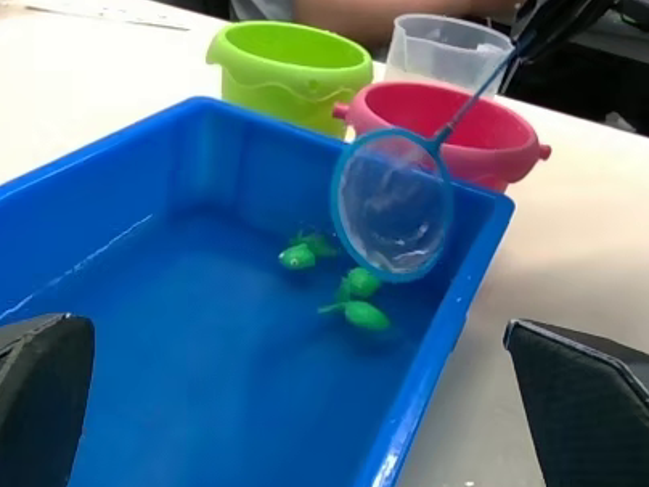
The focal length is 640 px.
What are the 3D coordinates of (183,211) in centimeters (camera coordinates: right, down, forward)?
(-8.0, -1.8, 35.7)

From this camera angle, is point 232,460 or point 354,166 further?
point 354,166

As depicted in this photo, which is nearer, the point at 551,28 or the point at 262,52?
the point at 551,28

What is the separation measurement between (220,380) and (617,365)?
20.7 cm

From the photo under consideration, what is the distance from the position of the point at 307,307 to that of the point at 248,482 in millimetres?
111

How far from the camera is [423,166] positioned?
0.298m

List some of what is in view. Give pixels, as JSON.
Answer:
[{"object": "clear cup", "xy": [445, 45]}]

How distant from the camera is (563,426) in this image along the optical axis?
82 mm

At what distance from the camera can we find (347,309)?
30.6cm

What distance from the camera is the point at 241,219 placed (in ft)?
1.174

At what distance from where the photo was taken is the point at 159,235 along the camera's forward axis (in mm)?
347

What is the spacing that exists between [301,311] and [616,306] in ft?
0.648

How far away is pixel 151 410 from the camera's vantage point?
0.239 metres

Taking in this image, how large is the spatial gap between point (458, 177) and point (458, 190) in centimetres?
1.1

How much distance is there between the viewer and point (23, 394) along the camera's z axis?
0.065 meters

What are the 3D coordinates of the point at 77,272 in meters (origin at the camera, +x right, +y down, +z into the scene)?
(-0.120, 0.014, 0.302)

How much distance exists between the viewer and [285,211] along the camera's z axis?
34.3 cm
